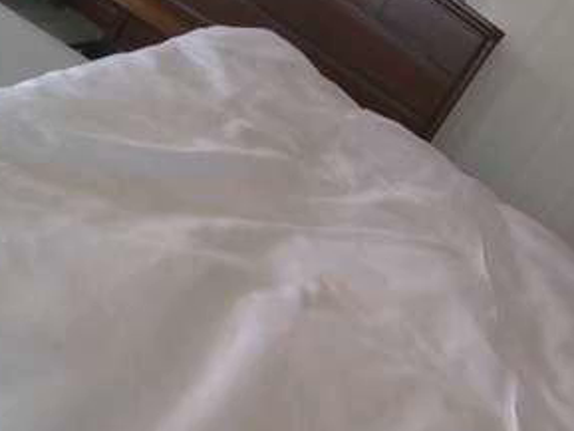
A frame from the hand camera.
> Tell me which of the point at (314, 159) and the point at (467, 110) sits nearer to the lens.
The point at (314, 159).
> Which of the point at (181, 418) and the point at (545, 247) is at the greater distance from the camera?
The point at (545, 247).
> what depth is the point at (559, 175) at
329.1 cm.
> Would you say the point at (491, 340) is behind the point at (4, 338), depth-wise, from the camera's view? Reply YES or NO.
YES.
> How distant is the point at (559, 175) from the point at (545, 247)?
219.6 cm.
